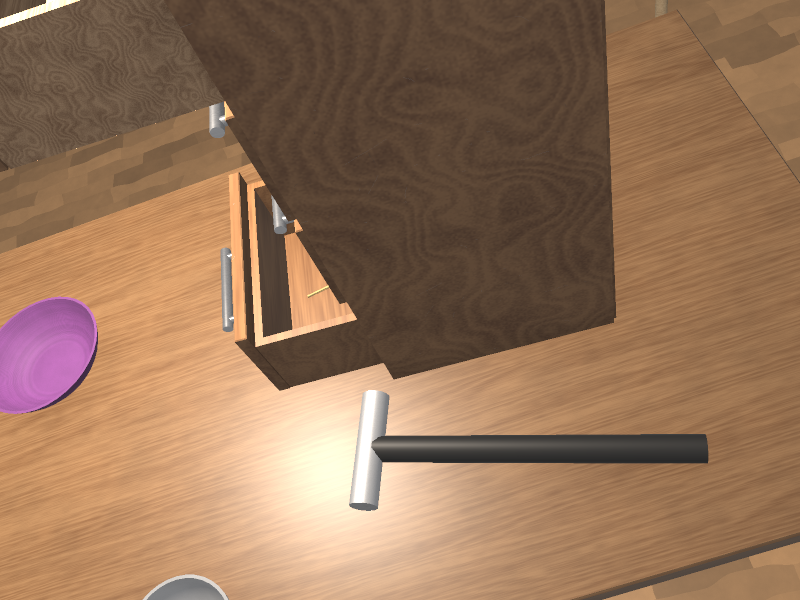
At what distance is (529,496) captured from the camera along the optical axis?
0.685m

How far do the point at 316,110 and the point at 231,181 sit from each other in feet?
1.183

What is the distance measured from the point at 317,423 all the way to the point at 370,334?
0.132 meters

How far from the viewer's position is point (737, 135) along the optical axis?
0.826m

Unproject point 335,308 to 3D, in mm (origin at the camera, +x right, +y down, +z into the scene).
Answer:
(-69, 9, 827)

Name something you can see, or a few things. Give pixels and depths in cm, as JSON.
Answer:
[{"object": "hammer", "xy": [500, 449], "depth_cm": 68.8}]

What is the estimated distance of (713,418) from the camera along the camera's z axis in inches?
26.74

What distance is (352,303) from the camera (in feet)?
2.147

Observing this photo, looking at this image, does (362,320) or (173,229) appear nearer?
(362,320)

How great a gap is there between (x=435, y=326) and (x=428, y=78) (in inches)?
11.33

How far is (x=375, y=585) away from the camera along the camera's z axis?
679 mm

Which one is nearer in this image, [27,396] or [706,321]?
[706,321]

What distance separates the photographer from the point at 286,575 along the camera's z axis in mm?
703

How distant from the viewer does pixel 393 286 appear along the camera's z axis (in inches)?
25.30

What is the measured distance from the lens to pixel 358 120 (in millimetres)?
485

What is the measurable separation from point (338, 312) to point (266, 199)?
14.9 centimetres

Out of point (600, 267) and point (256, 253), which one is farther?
point (256, 253)

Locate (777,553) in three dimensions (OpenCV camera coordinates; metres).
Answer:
(0.668, 0.449, 1.363)
